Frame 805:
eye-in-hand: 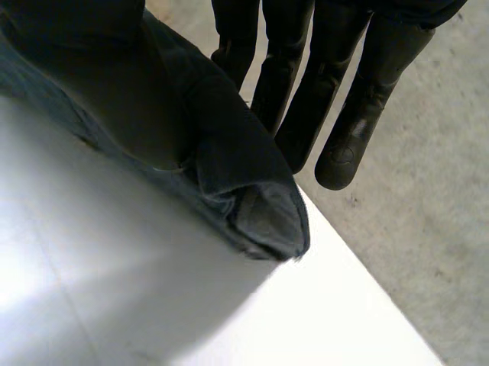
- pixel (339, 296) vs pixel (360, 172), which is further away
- Pixel (360, 172).
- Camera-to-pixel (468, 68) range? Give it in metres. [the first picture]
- 0.515 m.
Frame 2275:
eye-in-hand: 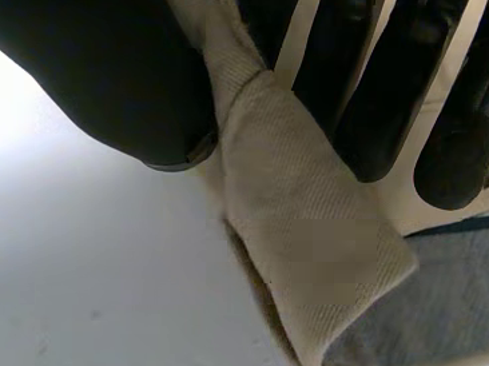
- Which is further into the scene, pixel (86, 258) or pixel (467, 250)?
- Pixel (467, 250).
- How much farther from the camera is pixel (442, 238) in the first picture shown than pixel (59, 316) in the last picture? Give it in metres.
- 0.416 m.
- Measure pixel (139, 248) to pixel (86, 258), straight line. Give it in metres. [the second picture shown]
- 0.014 m.
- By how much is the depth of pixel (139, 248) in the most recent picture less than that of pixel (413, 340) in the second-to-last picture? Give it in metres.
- 0.398 m.
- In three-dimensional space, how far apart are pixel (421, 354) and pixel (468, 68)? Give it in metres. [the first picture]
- 0.512 m.
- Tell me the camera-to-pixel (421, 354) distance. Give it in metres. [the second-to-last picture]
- 0.534 m.
